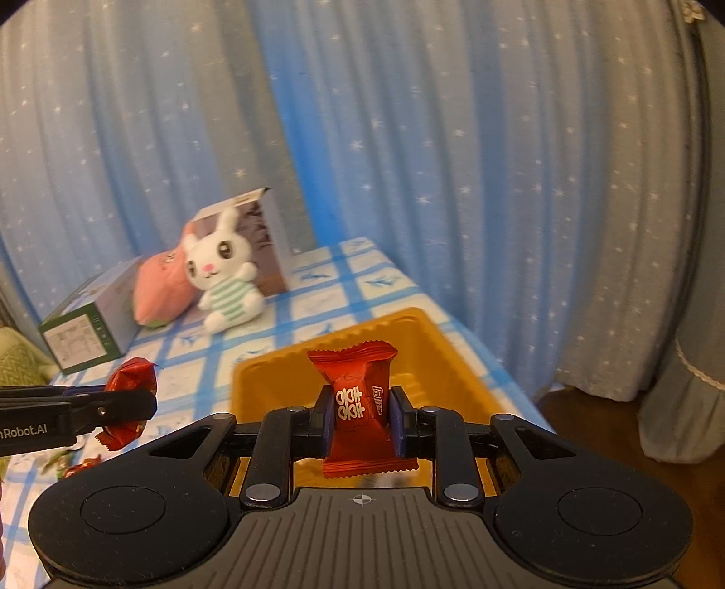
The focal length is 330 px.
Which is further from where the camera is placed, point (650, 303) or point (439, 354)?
point (650, 303)

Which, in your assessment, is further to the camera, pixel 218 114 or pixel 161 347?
pixel 218 114

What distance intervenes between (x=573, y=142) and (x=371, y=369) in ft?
2.730

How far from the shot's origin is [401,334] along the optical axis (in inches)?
14.37

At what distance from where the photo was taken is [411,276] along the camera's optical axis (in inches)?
32.74

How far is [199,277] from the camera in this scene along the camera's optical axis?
0.506 meters

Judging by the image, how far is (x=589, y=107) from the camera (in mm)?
576

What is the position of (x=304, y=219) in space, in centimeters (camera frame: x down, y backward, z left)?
(-21.8, -76.9, 12.9)

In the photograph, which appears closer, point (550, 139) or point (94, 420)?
point (94, 420)

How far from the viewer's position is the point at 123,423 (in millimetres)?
141

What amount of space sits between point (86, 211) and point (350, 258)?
31.37 inches

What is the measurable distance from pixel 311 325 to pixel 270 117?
18.85 inches

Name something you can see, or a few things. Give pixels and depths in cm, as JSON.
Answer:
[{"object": "green box", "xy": [86, 326], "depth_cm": 49.6}]

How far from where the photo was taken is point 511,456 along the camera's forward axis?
66 mm

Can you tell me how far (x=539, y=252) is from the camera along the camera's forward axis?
79.6cm

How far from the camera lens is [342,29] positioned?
53.1cm

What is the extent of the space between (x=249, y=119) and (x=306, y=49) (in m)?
0.207

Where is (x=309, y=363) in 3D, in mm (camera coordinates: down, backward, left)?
(52, -355, 53)
